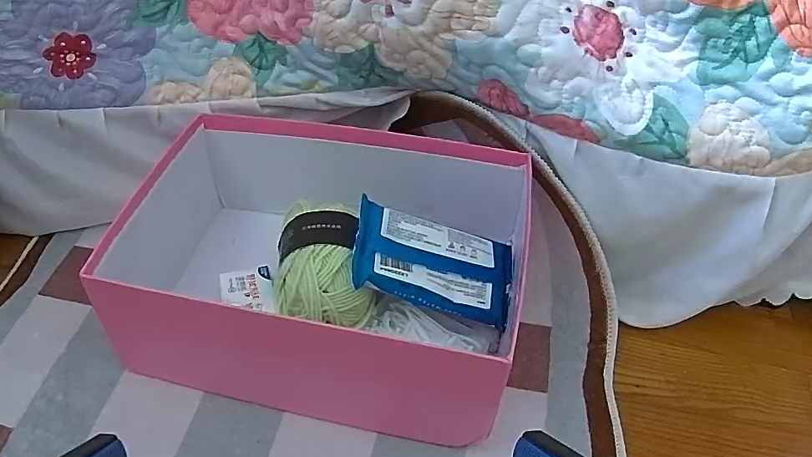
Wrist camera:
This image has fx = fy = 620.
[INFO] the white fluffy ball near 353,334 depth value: can't see any white fluffy ball
[INFO] pink box pixel: 303,370
[INFO] blue wipes pack pixel: 433,262
